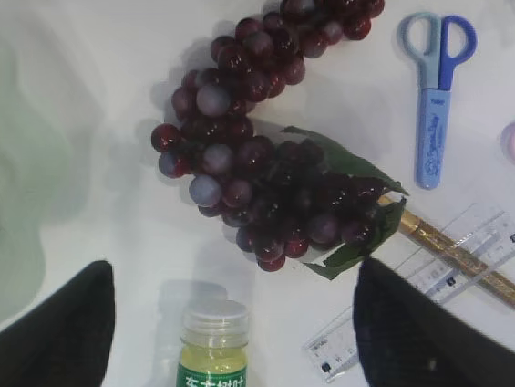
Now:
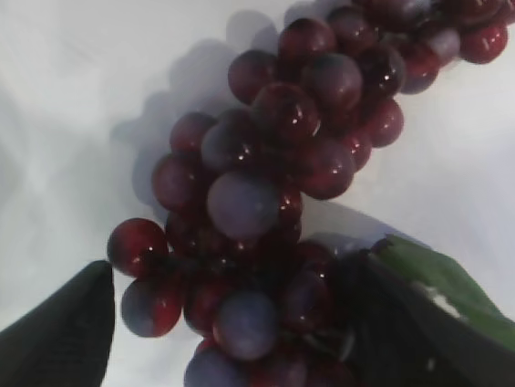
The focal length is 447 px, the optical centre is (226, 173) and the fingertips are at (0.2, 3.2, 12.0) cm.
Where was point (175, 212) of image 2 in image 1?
[185, 117]
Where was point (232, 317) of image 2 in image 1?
[209, 152]
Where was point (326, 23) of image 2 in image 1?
[261, 21]
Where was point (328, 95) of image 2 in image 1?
[255, 51]
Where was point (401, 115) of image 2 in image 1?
[304, 67]
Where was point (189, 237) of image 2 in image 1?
[191, 128]
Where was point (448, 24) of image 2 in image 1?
[332, 18]
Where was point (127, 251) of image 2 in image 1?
[160, 139]
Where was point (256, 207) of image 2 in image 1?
[218, 99]
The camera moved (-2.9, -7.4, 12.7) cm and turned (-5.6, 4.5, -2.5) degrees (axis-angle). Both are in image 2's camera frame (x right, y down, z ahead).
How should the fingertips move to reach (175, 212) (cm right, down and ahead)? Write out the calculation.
Same point in image 1: (185, 117)
Lens distortion: small
With the camera's turn undone = (185, 117) rotated by (5.6, -4.5, 2.5) degrees = (152, 69)
Parallax in y = 69 - 212 = -143 px
Pixels from centre = 69 - 173 = -104 px
Depth = (focal length · move down - pixels from centre · move ahead) / parallax = (447 · (-7.4) - (-104) · 12.7) / (-143) = (-3307.8 - (-1320.8)) / (-143) = -1987 / (-143) = 13.9 cm
Right of the camera = (x - centre x) · depth / focal length = (175 - 226) · 13.9 / 447 = -1.6 cm
Down from the camera = (y - centre y) · depth / focal length = (212 - 173) · 13.9 / 447 = 1.2 cm
Offset = (right, down, depth) - fingertips = (-1.6, 1.2, 13.9) - (0.2, 3.2, 12.0) = (-1.8, -2.0, 1.9) cm
Is that point where the fingertips would close? no
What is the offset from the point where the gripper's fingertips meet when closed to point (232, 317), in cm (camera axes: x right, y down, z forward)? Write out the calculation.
Same point in image 1: (209, 152)
Lens distortion: small
With the camera's turn undone = (209, 152) rotated by (5.6, -4.5, 2.5) degrees = (175, 106)
Parallax in y = 106 - 317 = -211 px
Pixels from centre = 106 - 173 = -67 px
Depth = (focal length · move down - pixels from centre · move ahead) / parallax = (447 · (-7.4) - (-67) · 12.7) / (-211) = (-3307.8 - (-850.9)) / (-211) = -2456.9 / (-211) = 11.6 cm
Right of the camera = (x - centre x) · depth / focal length = (232 - 226) · 11.6 / 447 = 0.2 cm
Down from the camera = (y - centre y) · depth / focal length = (317 - 173) · 11.6 / 447 = 3.7 cm
Offset = (right, down, depth) - fingertips = (0.2, 3.7, 11.6) - (0.2, 3.2, 12.0) = (0.0, 0.5, -0.4) cm
Is that point where the fingertips would close? yes
